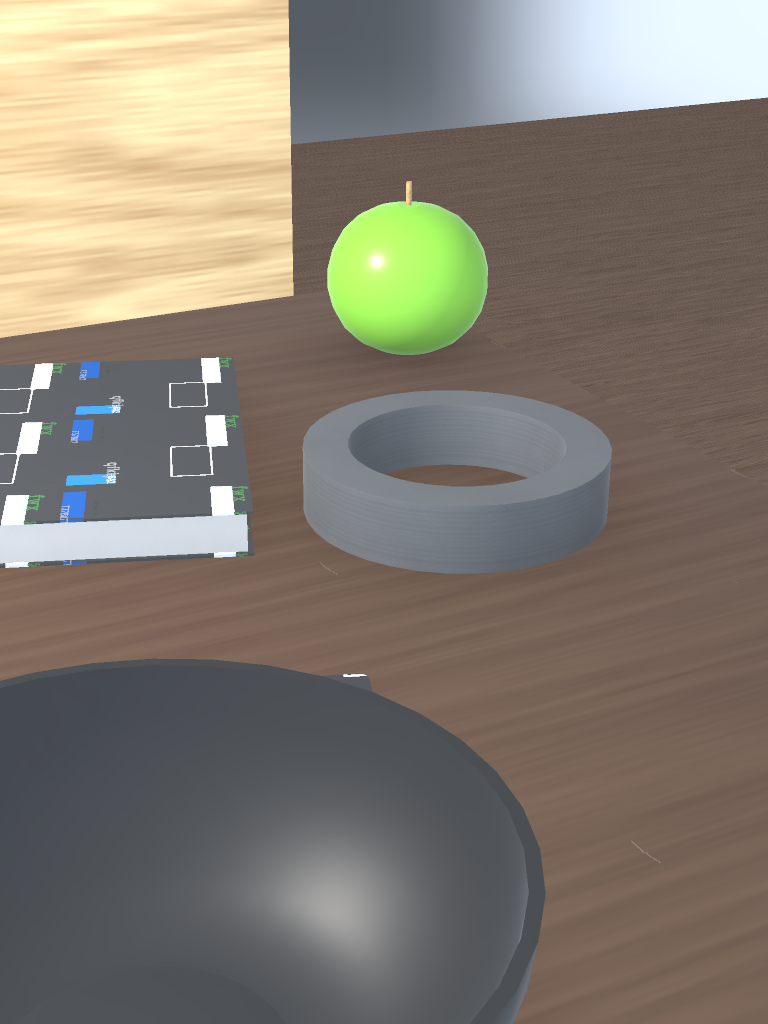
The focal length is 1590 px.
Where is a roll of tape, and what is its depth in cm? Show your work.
Pixel: (456, 514)
Opposite edges: (303, 482), (609, 482)
Size in pixels = 609 − 303 = 306 px
True size ≈ 10.4 cm
Depth = focal length × true size / size in pixels = 1590 × 10.4 / 306 = 54.0 cm
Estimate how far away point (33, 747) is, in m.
0.35
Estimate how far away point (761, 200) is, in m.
4.60
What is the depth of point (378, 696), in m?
0.34
